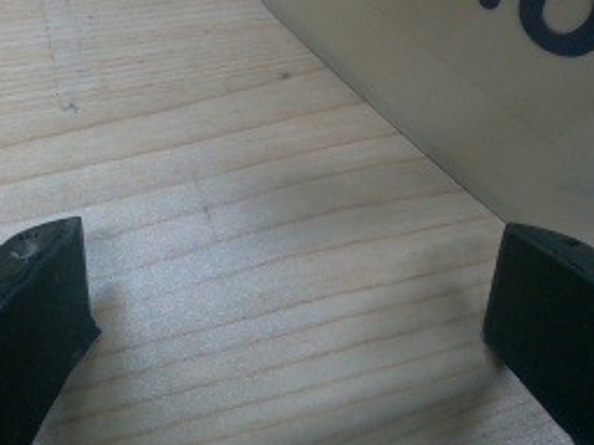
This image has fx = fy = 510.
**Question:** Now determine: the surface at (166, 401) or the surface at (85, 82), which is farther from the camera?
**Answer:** surface at (85, 82)

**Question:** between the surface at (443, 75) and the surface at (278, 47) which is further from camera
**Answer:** surface at (278, 47)

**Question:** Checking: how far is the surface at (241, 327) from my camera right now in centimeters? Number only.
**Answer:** 12.1

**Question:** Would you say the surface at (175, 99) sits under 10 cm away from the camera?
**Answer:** No.

